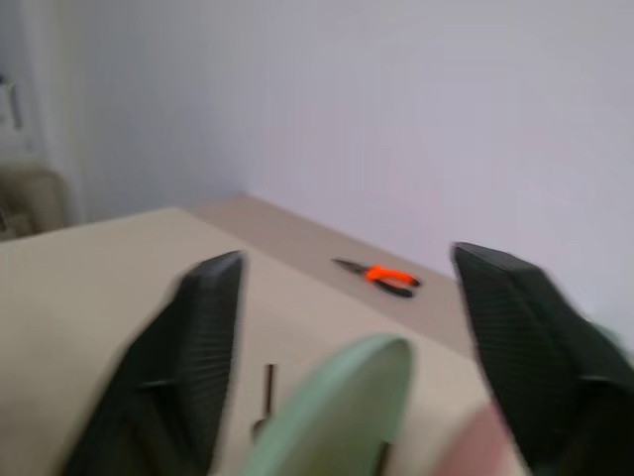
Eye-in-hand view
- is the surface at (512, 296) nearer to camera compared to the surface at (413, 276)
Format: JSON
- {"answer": true}
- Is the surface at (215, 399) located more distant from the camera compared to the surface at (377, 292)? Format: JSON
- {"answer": false}
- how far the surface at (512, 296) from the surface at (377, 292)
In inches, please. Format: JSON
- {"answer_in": 22.0}
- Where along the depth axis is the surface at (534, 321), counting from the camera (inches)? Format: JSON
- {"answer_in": 2.6}
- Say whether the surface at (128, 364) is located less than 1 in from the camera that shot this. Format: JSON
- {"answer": false}
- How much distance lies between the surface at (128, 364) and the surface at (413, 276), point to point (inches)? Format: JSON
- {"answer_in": 25.0}
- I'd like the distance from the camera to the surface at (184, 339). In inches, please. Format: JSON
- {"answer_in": 2.5}
